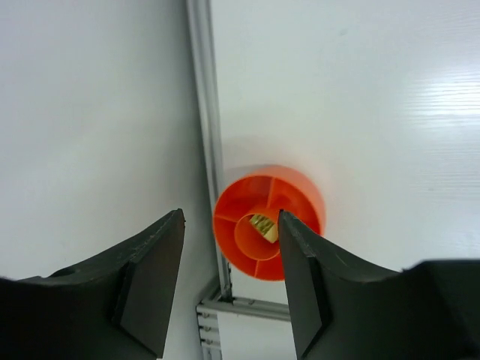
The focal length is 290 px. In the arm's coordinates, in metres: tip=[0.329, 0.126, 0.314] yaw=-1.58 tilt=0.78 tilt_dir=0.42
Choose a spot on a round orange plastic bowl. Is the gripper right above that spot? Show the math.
Round orange plastic bowl: at (241, 245)
Where the gripper would land: (317, 158)
Error right in the picture ≈ -0.077 m
Error up in the picture ≈ -0.104 m
Picture right, in the arm's axes = (cos(yaw), sin(yaw)) = (cos(-1.58), sin(-1.58)) = (-0.009, -1.000)
Picture up, in the arm's axes = (-sin(yaw), cos(yaw)) = (1.000, -0.009)
Move = error right · picture right + error up · picture up = -0.077 · (-0.009, -1.000) + (-0.104) · (1.000, -0.009) = (-0.103, 0.078) m
Goal = tip + move = (0.329, 0.126) + (-0.103, 0.078) = (0.226, 0.204) m
Distance to move = √((-0.103)² + 0.078²) = 0.129 m
Lined up (within 0.02 m)? 0.129 ≥ 0.02, so no
